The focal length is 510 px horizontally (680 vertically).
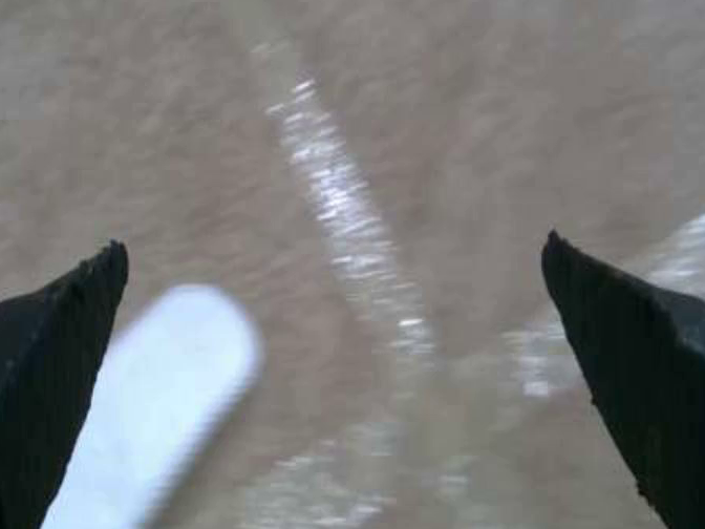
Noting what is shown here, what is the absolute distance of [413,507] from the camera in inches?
11.43

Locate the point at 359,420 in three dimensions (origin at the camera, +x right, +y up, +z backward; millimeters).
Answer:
(3, -71, -313)

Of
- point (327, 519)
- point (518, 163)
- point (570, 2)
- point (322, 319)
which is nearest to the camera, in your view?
point (327, 519)

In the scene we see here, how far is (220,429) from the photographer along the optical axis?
305mm

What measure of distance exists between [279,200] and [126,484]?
0.618ft

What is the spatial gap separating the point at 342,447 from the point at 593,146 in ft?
0.911

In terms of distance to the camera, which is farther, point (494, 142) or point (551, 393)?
point (494, 142)

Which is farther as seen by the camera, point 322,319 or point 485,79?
point 485,79

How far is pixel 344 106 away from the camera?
1.454ft

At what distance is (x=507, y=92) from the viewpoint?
1.497 ft

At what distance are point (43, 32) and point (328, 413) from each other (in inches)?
16.81

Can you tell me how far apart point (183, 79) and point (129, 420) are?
26.0 centimetres

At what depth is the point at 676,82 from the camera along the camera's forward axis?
46.8cm

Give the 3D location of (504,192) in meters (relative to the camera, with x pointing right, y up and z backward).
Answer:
(0.113, 0.041, -0.403)

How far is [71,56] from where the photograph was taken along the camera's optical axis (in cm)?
47.2

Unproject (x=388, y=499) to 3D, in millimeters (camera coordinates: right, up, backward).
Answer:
(20, -99, -292)

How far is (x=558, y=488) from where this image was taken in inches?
11.79

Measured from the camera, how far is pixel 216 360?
317 millimetres

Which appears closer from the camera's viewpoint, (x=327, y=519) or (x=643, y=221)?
(x=327, y=519)

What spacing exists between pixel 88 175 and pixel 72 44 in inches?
5.83

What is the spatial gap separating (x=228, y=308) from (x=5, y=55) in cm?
33.9

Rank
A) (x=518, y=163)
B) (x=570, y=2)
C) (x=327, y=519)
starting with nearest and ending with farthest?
1. (x=327, y=519)
2. (x=518, y=163)
3. (x=570, y=2)

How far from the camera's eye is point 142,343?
0.318m
